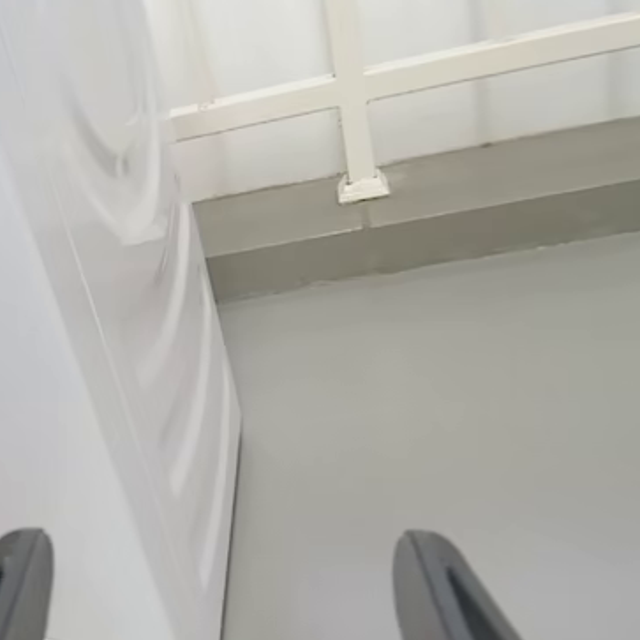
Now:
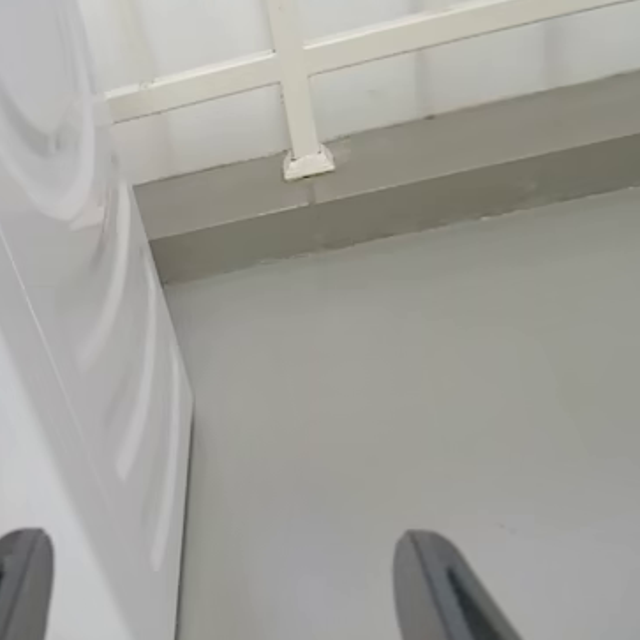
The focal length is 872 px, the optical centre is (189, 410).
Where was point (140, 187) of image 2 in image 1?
[197, 205]
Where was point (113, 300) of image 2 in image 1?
[173, 316]
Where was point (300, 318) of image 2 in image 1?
[350, 341]
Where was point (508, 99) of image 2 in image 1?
[566, 129]
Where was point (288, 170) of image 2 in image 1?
[343, 193]
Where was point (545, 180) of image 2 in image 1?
[603, 212]
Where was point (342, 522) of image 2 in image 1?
[390, 548]
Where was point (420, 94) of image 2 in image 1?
[477, 122]
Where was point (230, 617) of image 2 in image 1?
[274, 638]
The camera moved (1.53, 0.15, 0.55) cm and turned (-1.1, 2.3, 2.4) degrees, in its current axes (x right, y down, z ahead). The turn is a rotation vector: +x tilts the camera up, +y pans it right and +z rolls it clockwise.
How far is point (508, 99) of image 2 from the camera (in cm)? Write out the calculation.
In image 1: (566, 129)
Lens distortion: small
With the camera's turn undone = (566, 129) rotated by (1.1, -2.3, -2.4) degrees = (515, 100)
Parallax in x = 515 − 508 = 7 px, too small to triangulate
Estimated depth ≈ 131.2 cm
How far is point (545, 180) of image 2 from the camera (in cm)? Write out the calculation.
In image 1: (603, 212)
Lens distortion: small
With the camera's turn undone = (603, 212) rotated by (1.1, -2.3, -2.4) degrees = (554, 182)
Parallax in x = 554 − 545 = 9 px, too small to triangulate
Estimated depth ≈ 115.1 cm
